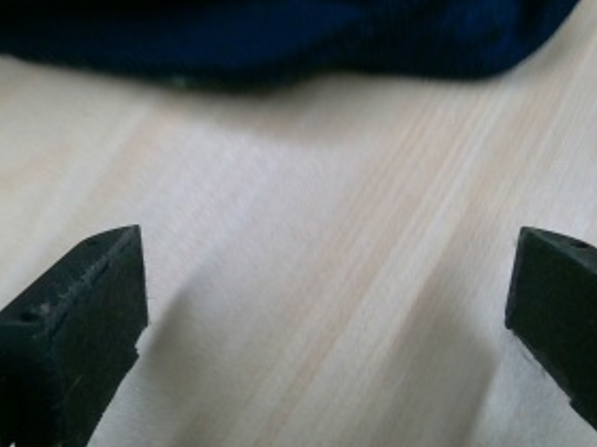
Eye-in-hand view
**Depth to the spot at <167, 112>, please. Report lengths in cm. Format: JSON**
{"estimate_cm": 13.3}

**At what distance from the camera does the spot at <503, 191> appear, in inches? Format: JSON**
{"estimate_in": 5.0}

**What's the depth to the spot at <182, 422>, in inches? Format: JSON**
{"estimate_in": 4.0}

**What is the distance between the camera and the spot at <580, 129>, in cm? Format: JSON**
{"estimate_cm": 13.6}

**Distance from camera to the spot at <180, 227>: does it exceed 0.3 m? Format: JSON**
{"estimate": false}

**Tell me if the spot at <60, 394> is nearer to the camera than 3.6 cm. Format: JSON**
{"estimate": false}

